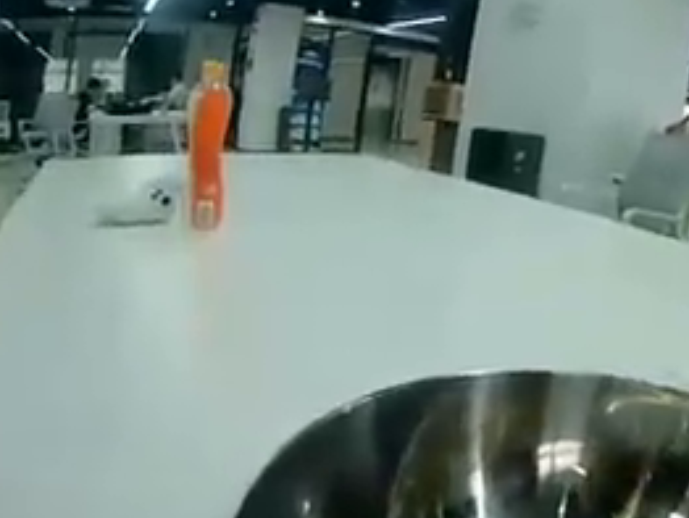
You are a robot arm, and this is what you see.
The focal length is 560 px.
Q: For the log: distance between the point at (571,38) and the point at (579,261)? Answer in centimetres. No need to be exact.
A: 250 cm
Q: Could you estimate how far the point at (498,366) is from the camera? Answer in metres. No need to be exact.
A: 0.41 m
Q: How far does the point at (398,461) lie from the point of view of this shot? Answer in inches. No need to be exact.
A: 7 in
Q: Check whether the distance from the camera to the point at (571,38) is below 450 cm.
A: yes
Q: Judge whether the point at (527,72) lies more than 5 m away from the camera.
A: no
